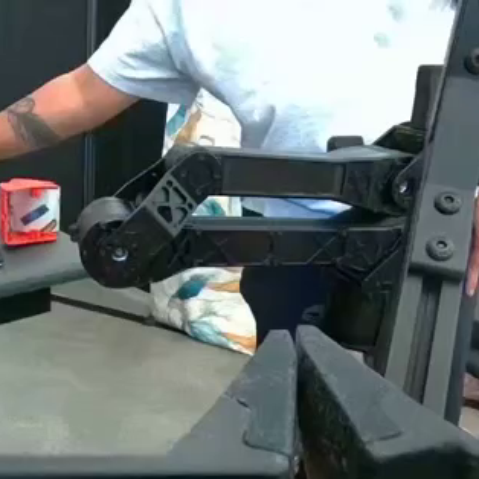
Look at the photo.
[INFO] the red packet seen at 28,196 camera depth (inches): 18.0
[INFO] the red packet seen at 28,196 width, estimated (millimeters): 51
